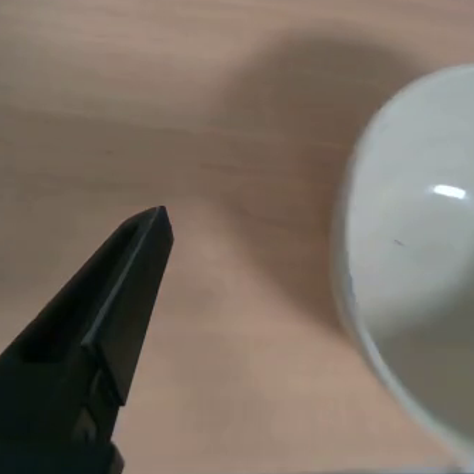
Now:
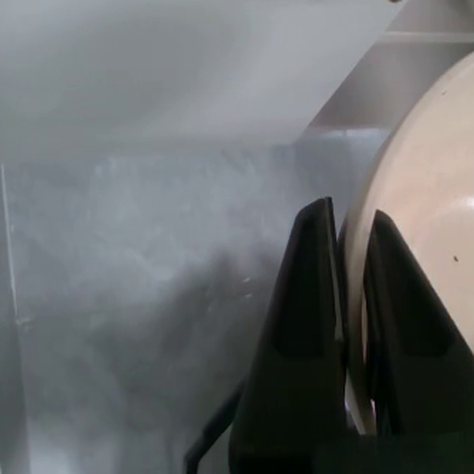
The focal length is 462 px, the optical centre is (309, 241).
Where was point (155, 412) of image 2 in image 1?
out of view
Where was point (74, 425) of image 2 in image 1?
out of view
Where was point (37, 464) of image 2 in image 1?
out of view
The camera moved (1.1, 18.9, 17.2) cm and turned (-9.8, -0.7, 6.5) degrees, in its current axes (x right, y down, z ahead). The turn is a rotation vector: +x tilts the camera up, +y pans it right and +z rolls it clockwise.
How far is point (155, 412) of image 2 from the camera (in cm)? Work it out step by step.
Match in image 1: out of view, so can't triangulate
Estimated depth ≈ 74.8 cm
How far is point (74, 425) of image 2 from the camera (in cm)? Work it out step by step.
Match in image 1: out of view, so can't triangulate
Estimated depth ≈ 71.5 cm
